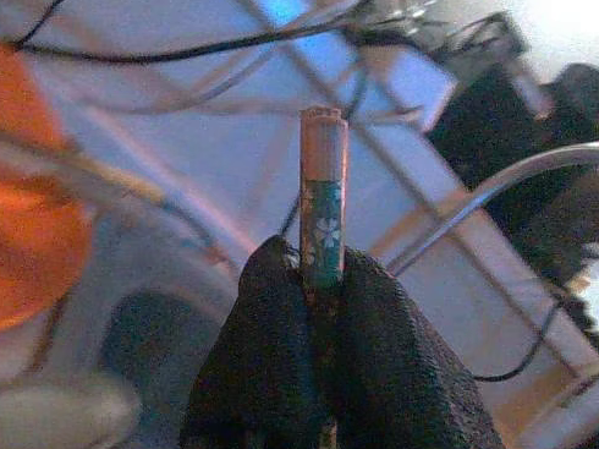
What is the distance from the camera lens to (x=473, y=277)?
57.0cm

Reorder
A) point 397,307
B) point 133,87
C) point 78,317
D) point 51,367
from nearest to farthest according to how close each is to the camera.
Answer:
point 397,307 < point 51,367 < point 78,317 < point 133,87

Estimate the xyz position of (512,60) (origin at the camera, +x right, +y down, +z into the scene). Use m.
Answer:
(0.248, -0.191, 0.594)

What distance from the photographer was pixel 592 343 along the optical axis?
62.2 centimetres

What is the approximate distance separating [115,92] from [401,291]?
391mm

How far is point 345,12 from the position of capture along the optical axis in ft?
1.387

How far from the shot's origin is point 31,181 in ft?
0.671

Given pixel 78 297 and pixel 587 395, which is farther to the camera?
pixel 587 395

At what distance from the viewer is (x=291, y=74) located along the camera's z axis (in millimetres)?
424

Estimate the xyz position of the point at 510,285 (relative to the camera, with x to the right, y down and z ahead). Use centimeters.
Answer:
(23.7, 6.9, 57.3)

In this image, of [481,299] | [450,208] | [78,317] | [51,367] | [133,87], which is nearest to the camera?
[51,367]

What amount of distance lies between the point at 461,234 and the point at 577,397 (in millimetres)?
263

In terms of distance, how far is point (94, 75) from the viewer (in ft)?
1.303

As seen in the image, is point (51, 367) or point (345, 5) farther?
point (345, 5)

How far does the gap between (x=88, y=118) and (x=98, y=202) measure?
22.2 cm

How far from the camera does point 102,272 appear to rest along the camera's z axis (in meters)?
0.316

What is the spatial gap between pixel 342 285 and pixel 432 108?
0.392m

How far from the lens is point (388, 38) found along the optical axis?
0.440m

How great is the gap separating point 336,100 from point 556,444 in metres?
0.462

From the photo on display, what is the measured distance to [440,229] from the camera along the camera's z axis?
0.481m

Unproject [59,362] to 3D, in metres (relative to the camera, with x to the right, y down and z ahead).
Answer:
(-0.114, 0.066, 0.228)

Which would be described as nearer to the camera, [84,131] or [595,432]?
[84,131]
